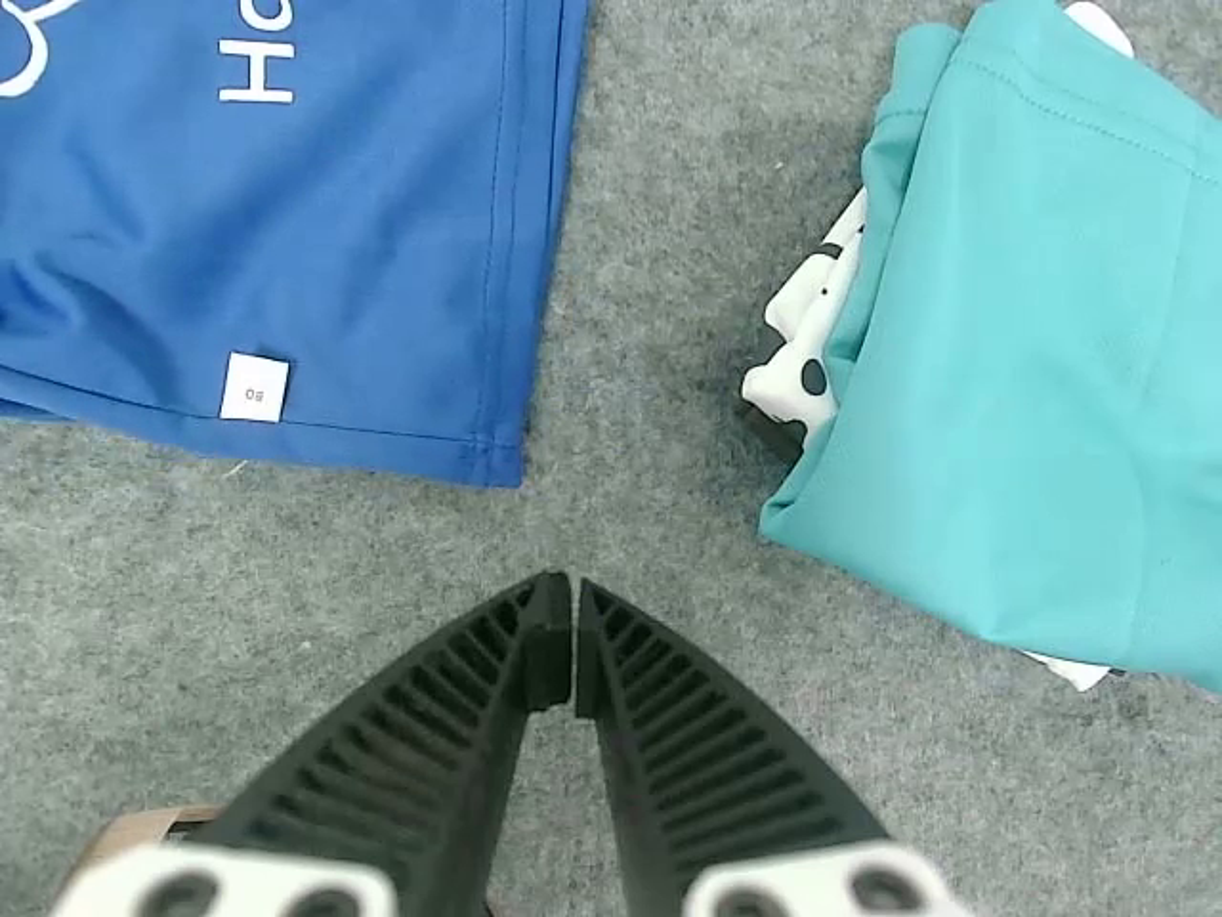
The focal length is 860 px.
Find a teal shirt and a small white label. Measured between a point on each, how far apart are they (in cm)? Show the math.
Teal shirt: at (1032, 346), depth ~ 23.3 cm
Small white label: at (254, 386), depth ~ 23.3 cm
Gap across the image ~ 21.0 cm
Depth gap = 23.3 - 23.3 = 0.0 cm
Distance = sqrt(gap across the image**2 + depth gap**2) = sqrt(21.0**2 + 0.0**2) = 21.0 cm
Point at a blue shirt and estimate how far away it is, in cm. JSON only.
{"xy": [287, 211], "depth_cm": 23.3}
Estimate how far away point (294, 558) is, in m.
0.242
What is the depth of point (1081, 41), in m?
0.232
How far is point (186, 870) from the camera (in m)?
0.072
